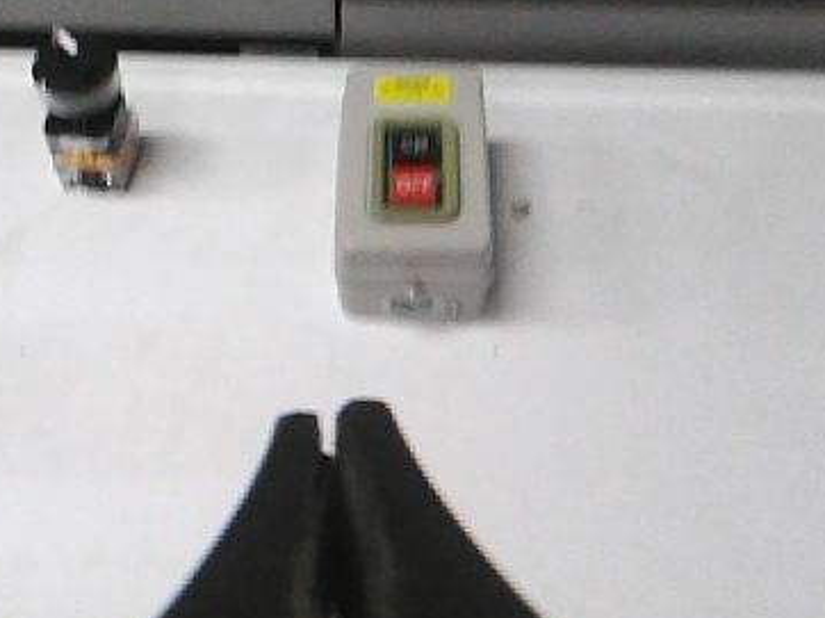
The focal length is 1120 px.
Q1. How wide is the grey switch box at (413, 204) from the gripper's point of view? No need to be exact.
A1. About 6 centimeters.

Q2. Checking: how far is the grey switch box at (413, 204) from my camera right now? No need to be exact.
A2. About 41 centimeters.

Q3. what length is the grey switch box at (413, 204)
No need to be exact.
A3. About 10 centimeters.

